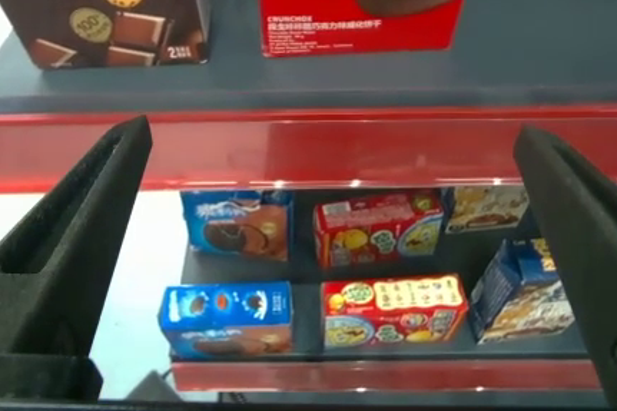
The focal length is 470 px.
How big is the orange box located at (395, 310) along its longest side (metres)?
0.142 m

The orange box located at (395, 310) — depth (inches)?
18.3 in

